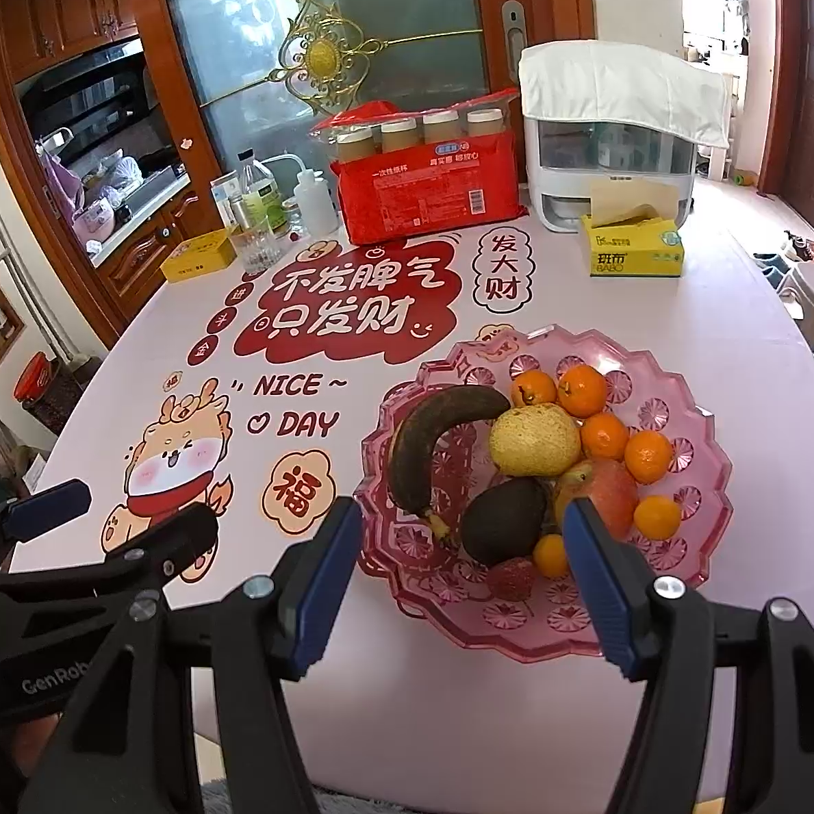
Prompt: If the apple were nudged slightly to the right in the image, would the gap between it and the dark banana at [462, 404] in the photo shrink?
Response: no

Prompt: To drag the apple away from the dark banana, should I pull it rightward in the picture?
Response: yes

